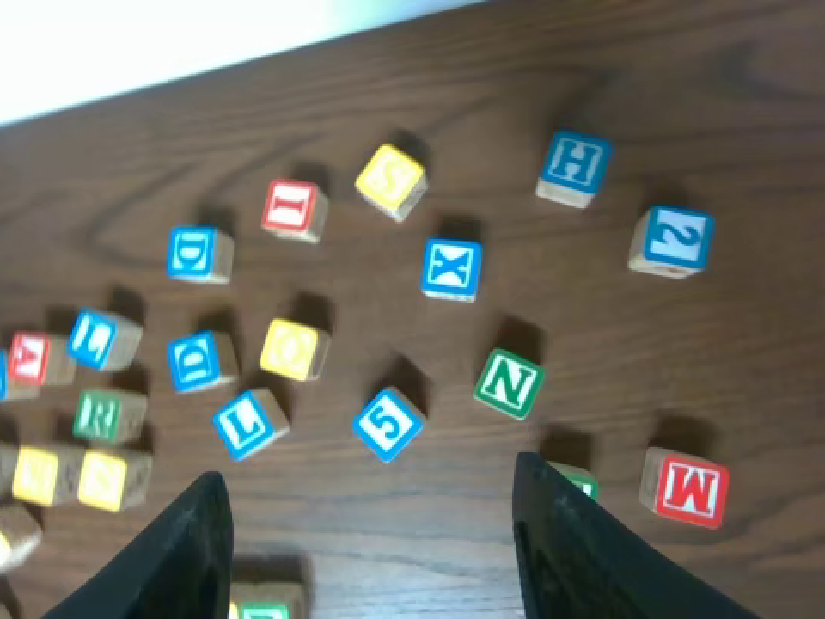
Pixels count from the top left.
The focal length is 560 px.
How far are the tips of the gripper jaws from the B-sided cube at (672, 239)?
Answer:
Around 0.263 metres
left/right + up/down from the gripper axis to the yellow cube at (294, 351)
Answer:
Left 0.037 metres / down 0.088 metres
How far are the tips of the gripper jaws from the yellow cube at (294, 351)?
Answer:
Around 0.233 metres
